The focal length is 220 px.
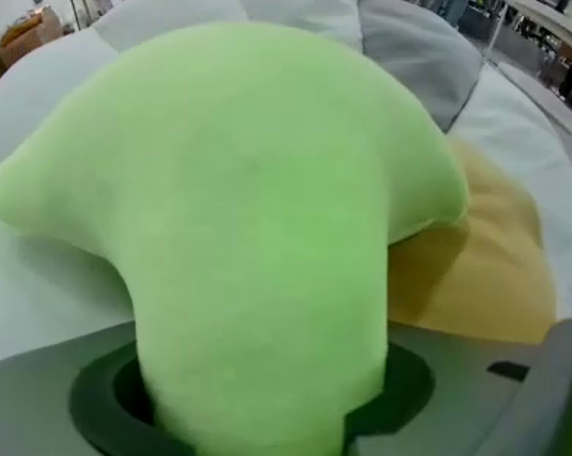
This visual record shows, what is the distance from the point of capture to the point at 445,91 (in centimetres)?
29.2

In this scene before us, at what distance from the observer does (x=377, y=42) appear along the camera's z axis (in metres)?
0.300

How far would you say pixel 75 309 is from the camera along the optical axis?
88 mm

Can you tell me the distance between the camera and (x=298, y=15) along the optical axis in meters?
0.265

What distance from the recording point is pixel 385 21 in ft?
0.953

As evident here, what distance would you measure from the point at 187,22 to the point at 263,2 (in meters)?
0.138

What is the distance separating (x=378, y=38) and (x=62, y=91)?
0.471 metres

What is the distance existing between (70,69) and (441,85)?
529mm

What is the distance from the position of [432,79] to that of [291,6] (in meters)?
0.261

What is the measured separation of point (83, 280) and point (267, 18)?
1.338 feet

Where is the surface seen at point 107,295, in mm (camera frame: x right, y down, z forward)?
(-103, 43, 104)

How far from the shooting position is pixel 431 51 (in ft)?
0.909

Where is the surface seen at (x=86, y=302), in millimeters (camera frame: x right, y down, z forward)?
(-112, 47, 94)

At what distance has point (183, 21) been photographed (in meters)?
0.207

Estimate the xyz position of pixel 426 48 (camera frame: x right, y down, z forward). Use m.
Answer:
(0.250, -0.290, 0.278)

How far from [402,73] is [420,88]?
39 mm

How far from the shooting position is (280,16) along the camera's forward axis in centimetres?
26.0

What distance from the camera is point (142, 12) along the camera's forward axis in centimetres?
18.5
